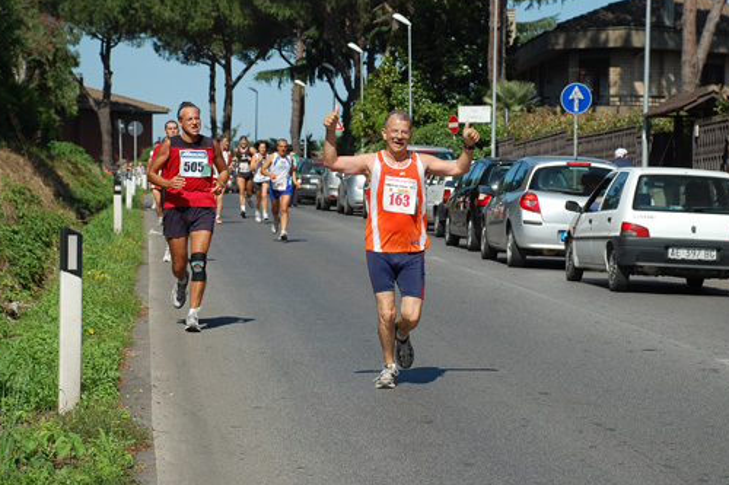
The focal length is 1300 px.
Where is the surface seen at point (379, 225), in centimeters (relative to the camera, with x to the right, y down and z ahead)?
(10, -11, 837)

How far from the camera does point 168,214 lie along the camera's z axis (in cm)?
1141

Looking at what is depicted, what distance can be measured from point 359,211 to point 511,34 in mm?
24277

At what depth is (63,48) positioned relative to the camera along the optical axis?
48023mm

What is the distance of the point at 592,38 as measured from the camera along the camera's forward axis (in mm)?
54533

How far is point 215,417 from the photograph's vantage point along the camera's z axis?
7356mm

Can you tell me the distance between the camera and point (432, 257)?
67.3 ft

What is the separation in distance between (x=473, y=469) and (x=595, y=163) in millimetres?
13657

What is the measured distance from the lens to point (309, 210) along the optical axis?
134 ft

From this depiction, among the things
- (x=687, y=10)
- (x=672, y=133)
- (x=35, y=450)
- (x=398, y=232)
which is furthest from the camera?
(x=687, y=10)

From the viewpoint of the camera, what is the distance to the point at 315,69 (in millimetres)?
67517

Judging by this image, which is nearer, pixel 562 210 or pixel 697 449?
pixel 697 449

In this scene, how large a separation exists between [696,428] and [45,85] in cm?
3823

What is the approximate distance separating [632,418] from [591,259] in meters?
8.96

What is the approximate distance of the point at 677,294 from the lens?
1519 cm

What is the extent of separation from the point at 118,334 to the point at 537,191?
980 cm

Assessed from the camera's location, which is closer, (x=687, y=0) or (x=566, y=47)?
(x=687, y=0)

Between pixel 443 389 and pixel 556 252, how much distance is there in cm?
1070

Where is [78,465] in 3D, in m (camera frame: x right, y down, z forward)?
(-1.28, 1.00, 5.83)

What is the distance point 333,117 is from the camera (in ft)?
26.6

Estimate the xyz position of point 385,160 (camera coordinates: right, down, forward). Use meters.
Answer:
(0.14, -0.53, 8.38)

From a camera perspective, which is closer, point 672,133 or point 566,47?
point 672,133

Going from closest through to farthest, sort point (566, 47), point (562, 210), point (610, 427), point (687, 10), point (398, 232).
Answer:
point (610, 427), point (398, 232), point (562, 210), point (687, 10), point (566, 47)
